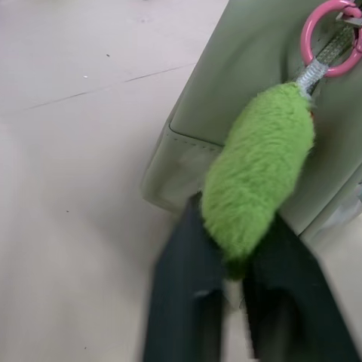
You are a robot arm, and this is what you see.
Input: Of the surface at <106, 151> and the green plush keychain at <258, 174>, which lies nearer to the camera?
Output: Of the surface at <106, 151> and the green plush keychain at <258, 174>, the one in front from the camera's view is the green plush keychain at <258, 174>.
Input: Find the depth of the surface at <70, 256>. (in centimeters) A rough figure will do.
Output: Measured from the camera, the surface at <70, 256> is 17 cm away.
Input: How far away from the viewer does the surface at <281, 62> sit in centimeters? A rough figure will do.
Output: Looking through the camera, the surface at <281, 62> is about 10 cm away.
Input: distance from camera to the surface at <11, 144> in centimeters? A rough figure will do.
Output: Measured from the camera, the surface at <11, 144> is 22 cm away.
Input: Please tell me whether the surface at <263, 246> or the surface at <243, 32> is farther from the camera.
Output: Seen from the camera, of the surface at <263, 246> and the surface at <243, 32> the further one is the surface at <243, 32>.
Input: Depth to the surface at <302, 84>, please. (in centimeters) A rough figure will do.
Output: The surface at <302, 84> has a depth from the camera of 9 cm.
